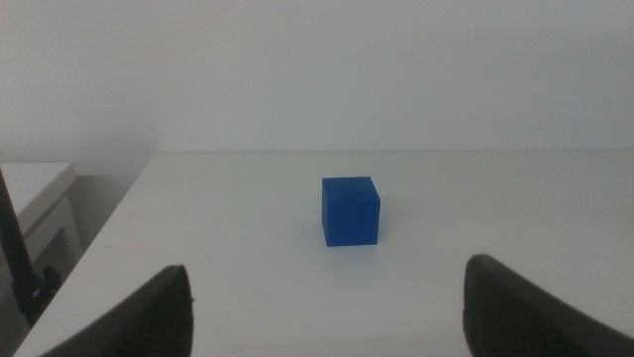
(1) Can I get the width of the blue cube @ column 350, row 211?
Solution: ~54 mm.
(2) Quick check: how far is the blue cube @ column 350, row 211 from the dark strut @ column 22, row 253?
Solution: ~341 mm.
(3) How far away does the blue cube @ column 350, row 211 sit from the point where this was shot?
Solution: ~416 mm.
